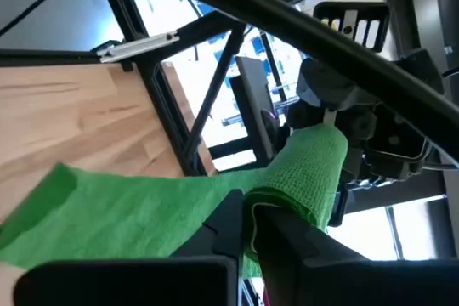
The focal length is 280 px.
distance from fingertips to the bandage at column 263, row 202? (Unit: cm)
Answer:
1.7 centimetres
